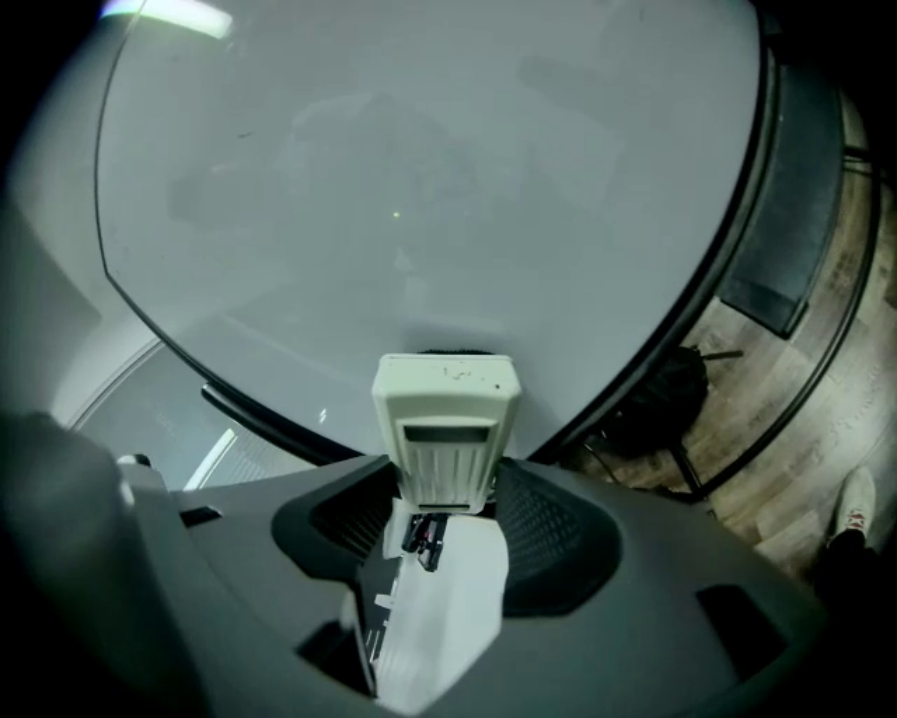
For a two-finger grasp, how wide is the eraser in centimeters? -> 4.9 cm.
what is distance of the whiteboard to the camera
In centimeters, please. -> 5.8 cm.
